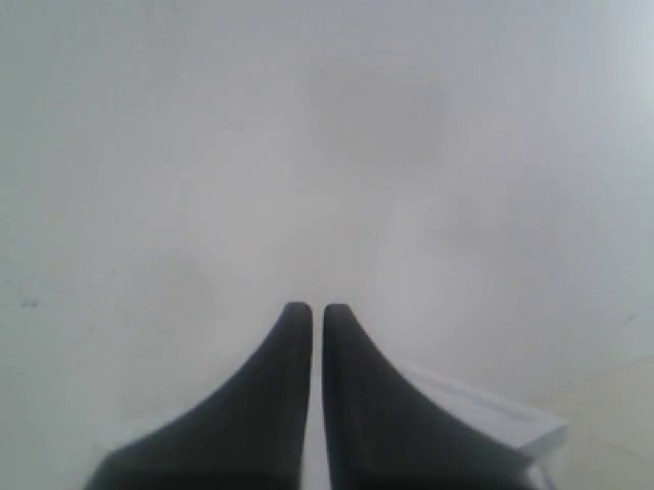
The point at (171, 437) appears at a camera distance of 6 centimeters.
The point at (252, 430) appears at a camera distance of 6 centimeters.
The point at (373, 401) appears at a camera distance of 7 centimeters.
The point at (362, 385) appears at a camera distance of 8 centimeters.
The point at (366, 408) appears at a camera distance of 7 centimeters.
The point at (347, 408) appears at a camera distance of 7 centimeters.
